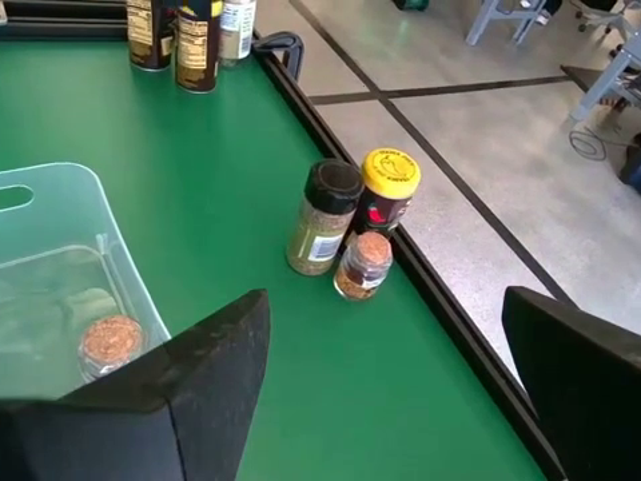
Input: which is nearer, the point at x=600, y=126 or the point at x=586, y=285
Reply in plain English.
Output: Of the point at x=586, y=285 and the point at x=600, y=126, the one nearer the lens is the point at x=586, y=285.
Input: Which lies at a shorter distance from the camera: the point at x=486, y=59 or the point at x=492, y=235? Reply in plain English.
Output: Between the point at x=486, y=59 and the point at x=492, y=235, the one more in the foreground is the point at x=492, y=235.
Input: How far back from the lens is the point at x=541, y=79? Reply in plain English.
Output: Along the camera's viewing axis, the point at x=541, y=79 is 3.11 m out.
